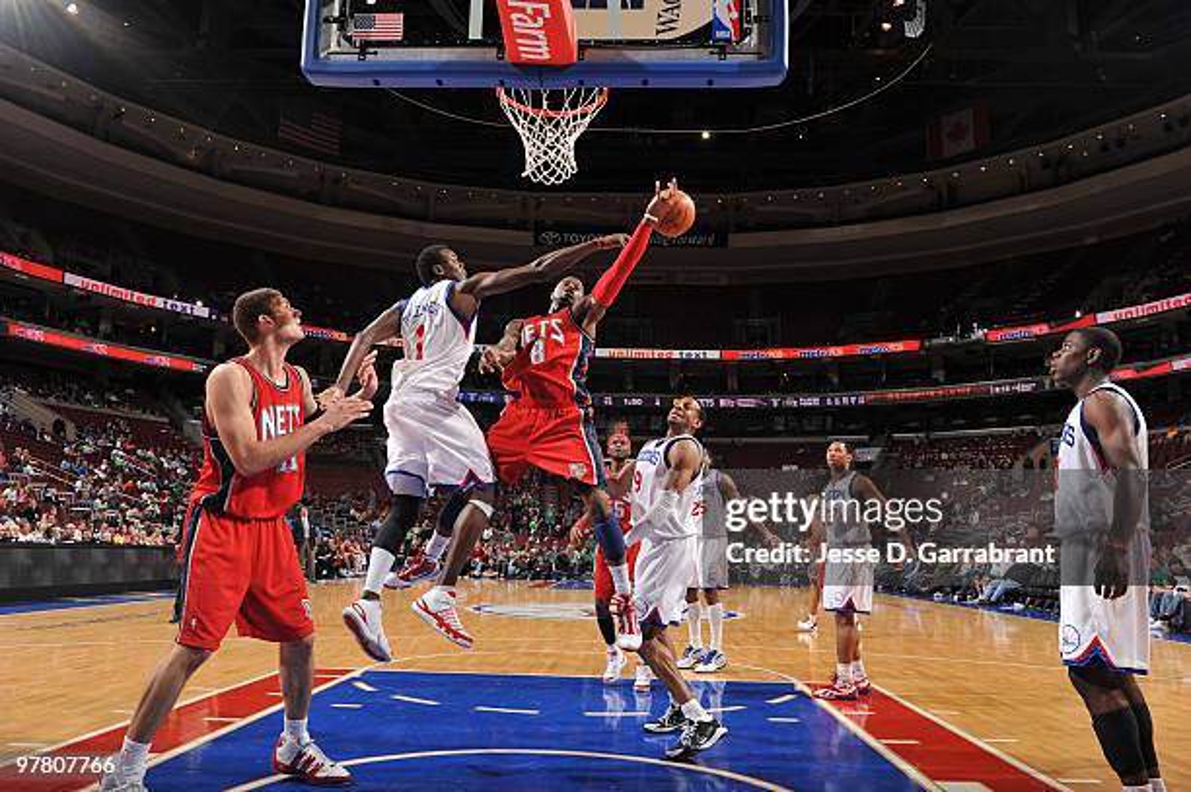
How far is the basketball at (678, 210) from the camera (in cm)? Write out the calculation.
Edge pixels: (676, 188), (676, 237)
True span ≈ 27.3 cm
Span in the image = 237 − 188 = 49 px
Focal length ≈ 930 px
Depth = focal length × true span ÷ span in the image = 930 × 27.3 ÷ 49 = 518.1 cm
